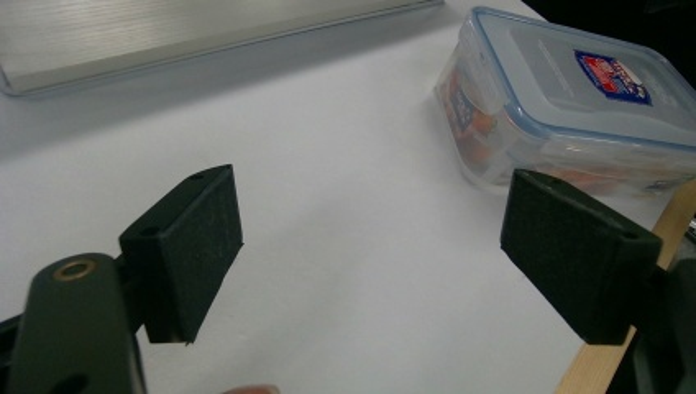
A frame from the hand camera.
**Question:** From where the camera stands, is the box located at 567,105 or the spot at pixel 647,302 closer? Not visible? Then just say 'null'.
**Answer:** the spot at pixel 647,302

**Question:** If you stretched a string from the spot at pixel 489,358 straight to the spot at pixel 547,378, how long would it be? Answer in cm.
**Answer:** 3.5 cm

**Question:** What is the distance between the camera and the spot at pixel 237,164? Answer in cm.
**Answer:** 21.2 cm

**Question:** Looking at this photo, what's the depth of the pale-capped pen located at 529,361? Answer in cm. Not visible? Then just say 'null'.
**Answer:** null

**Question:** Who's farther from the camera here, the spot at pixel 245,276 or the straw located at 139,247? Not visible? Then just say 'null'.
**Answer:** null

